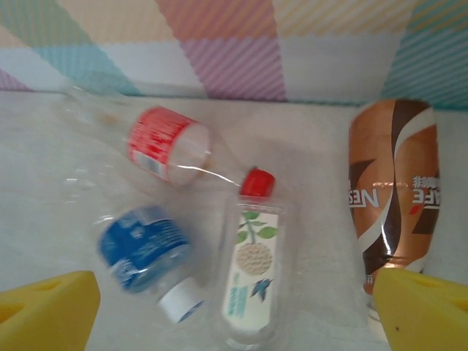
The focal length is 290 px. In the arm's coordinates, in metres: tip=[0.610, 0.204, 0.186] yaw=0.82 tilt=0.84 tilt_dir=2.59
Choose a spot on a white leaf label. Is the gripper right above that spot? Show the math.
White leaf label: pixel (252, 270)
Spot straight below the gripper: (269, 284)
Offset right in the picture ≈ -0.012 m
Offset up in the picture ≈ 0.010 m
Picture right, in the arm's axes = (cos(yaw), sin(yaw)) = (cos(0.82), sin(0.82)) = (0.682, 0.731)
Picture up, in the arm's axes = (-sin(yaw), cos(yaw)) = (-0.731, 0.682)
Move = offset right * picture right + offset up * picture up = -0.012 * (0.682, 0.731) + 0.010 * (-0.731, 0.682) = (-0.015, -0.002) m
New position = tip + move = (0.610, 0.204) + (-0.015, -0.002) = (0.595, 0.202) m
Length of the move = sqrt((-0.015)^2 + (-0.002)^2) = 0.015 m
Lined up (within 0.02 m)? 0.015 < 0.02, so yes
